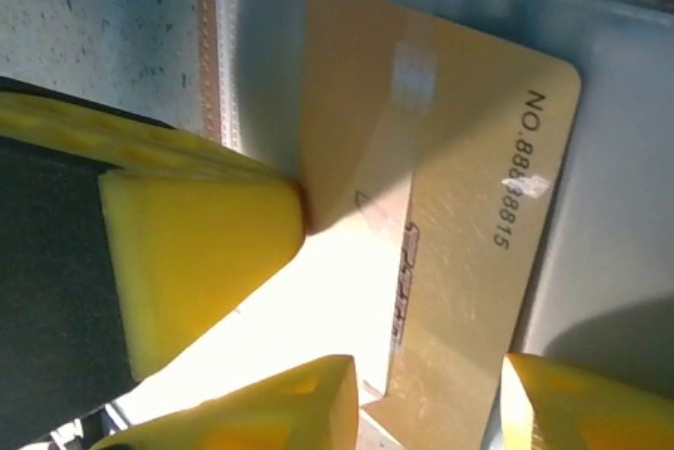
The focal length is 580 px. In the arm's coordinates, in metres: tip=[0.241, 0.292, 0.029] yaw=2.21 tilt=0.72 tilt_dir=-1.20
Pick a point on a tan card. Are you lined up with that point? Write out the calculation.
Tan card: pixel (436, 122)
Going straight down, the gripper lands at: (483, 341)
Gap right in the image ~ -0.010 m
Gap up in the image ~ 0.039 m
Image right, in the arm's axes = (cos(yaw), sin(yaw)) = (cos(2.21), sin(2.21)) = (-0.597, 0.803)
Image up, in the arm's axes = (-sin(yaw), cos(yaw)) = (-0.803, -0.597)
Move = gap right * image right + gap up * image up = -0.010 * (-0.597, 0.803) + 0.039 * (-0.803, -0.597) = (-0.025, -0.031) m
Goal = tip + move = (0.241, 0.292) + (-0.025, -0.031) = (0.216, 0.261) m
Distance to move = sqrt((-0.025)**2 + (-0.031)**2) = 0.040 m
Lined up (within 0.02 m)? 0.040 >= 0.02, so no
